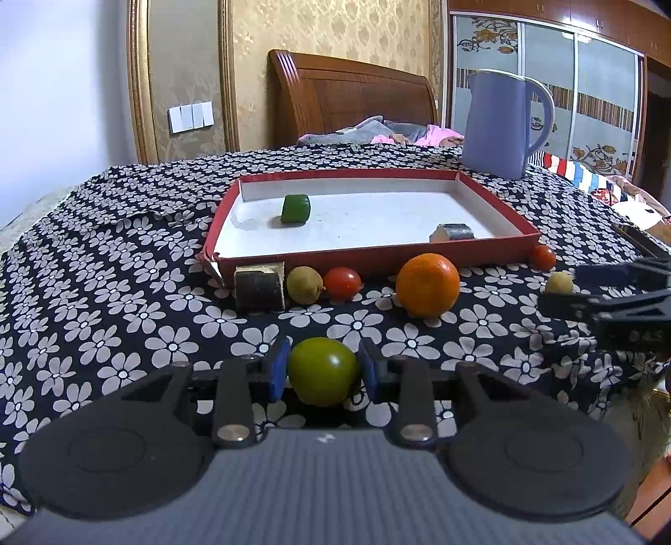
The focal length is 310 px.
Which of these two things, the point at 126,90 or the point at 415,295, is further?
the point at 126,90

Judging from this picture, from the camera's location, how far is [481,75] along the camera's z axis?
50.2cm

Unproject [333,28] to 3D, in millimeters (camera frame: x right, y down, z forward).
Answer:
(40, -1290, 1327)

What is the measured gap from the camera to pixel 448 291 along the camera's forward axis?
0.193 meters

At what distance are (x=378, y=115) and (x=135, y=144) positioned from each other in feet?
4.572

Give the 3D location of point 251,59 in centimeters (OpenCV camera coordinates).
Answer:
(-30.4, -84.9, 104.9)

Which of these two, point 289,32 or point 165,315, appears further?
point 289,32

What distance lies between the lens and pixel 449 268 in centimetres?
19.7

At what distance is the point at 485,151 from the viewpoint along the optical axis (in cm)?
55.8

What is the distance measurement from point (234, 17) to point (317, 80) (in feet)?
1.654

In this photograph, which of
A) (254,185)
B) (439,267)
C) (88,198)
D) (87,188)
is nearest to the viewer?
(439,267)

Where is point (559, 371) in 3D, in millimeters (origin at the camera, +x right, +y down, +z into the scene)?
(142, 63, 143)

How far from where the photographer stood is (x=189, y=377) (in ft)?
0.281

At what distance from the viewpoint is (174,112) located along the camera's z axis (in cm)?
85.3

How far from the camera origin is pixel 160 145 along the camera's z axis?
0.864 m

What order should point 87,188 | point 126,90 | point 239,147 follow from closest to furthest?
1. point 87,188
2. point 126,90
3. point 239,147

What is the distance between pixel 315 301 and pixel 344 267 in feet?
0.115

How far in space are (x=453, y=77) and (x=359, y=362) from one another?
3898 millimetres

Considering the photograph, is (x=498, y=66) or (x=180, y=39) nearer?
(x=180, y=39)

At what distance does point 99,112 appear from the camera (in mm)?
710

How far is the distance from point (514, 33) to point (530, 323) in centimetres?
383.3

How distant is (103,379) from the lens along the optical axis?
5.87 inches

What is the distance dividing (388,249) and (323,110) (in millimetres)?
1320
